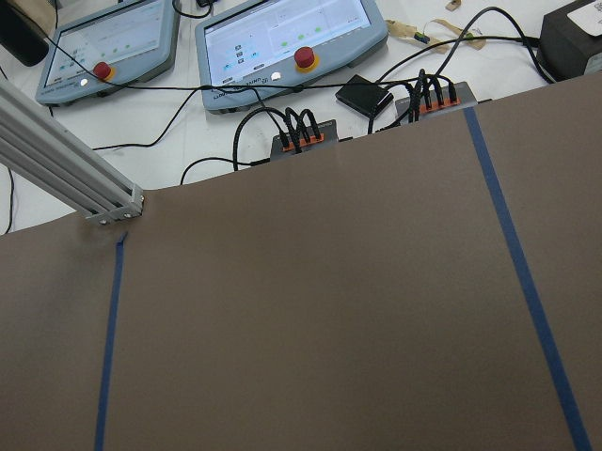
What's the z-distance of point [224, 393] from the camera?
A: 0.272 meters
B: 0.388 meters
B: 0.388 meters
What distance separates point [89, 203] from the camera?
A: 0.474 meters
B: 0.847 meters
A: 0.474 meters
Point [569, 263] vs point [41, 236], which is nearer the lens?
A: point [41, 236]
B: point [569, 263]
B: point [569, 263]
